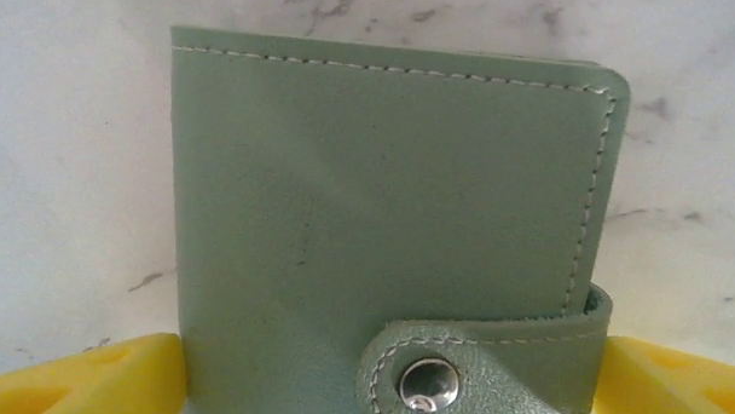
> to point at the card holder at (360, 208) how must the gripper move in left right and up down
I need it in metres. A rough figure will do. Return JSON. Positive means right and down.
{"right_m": 0.00, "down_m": -0.04}
